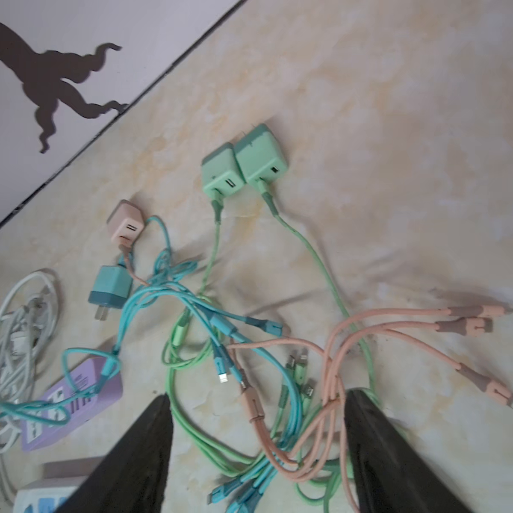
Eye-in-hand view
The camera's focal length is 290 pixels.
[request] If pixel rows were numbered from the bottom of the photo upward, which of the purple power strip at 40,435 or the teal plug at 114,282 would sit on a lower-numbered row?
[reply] the purple power strip
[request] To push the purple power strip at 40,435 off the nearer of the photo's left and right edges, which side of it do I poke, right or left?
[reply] right
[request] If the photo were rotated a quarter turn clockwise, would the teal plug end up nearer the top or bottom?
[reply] top
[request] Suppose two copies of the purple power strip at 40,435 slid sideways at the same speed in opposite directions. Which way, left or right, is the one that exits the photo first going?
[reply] left
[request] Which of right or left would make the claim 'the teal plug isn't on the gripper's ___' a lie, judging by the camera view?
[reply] left
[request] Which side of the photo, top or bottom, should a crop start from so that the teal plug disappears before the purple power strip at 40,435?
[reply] top
